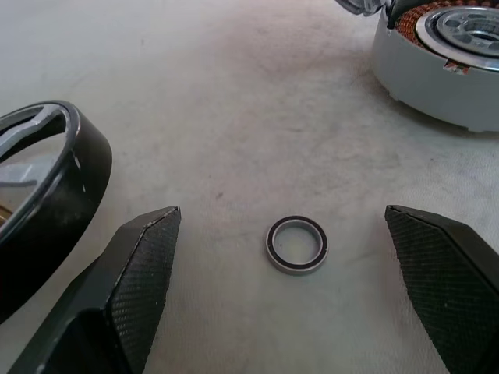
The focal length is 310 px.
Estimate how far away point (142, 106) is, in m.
0.165
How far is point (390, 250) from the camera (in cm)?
10.8
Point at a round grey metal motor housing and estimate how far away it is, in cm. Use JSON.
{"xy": [449, 91], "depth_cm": 12.7}
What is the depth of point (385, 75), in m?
0.150
